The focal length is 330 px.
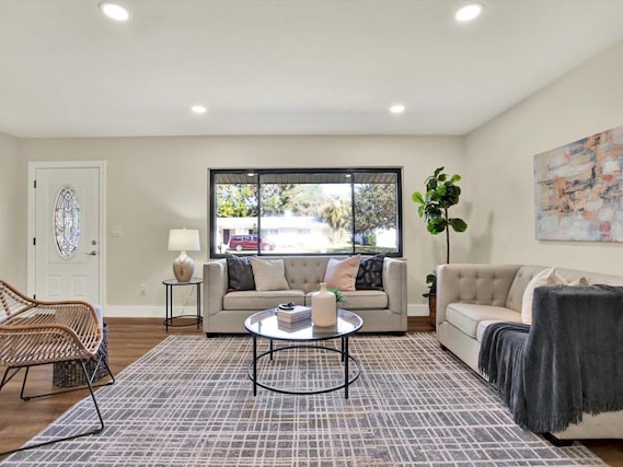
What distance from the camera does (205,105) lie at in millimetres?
3316

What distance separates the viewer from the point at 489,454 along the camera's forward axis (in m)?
1.66

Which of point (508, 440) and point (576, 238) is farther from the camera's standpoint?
point (576, 238)

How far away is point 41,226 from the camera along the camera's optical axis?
432 cm

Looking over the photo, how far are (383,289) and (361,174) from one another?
1.63m

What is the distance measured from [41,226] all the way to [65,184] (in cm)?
66

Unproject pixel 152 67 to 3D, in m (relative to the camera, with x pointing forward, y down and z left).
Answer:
(2.54, -1.30, 1.24)

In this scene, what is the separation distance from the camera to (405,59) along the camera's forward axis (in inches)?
98.4

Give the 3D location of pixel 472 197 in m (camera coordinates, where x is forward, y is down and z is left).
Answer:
(4.34, -0.47, -2.08)

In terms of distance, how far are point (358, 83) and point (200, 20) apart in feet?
4.57

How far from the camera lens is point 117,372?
8.50 feet

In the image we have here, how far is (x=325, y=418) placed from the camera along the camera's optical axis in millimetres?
1953

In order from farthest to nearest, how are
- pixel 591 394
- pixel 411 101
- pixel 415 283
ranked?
pixel 415 283 > pixel 411 101 > pixel 591 394

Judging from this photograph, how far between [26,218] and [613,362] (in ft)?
19.7

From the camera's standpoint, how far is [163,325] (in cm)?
397

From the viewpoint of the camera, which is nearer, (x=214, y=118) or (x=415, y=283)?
(x=214, y=118)

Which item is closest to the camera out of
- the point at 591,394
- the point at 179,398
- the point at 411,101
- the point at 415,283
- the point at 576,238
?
the point at 591,394

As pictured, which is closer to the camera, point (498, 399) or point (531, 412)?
point (531, 412)

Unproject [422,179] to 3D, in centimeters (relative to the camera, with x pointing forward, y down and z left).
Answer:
(444, -71, -147)

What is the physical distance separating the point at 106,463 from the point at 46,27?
2549 mm

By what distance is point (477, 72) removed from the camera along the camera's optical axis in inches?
107

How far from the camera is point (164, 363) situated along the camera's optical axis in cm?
277

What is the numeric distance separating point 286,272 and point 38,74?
2.94 metres
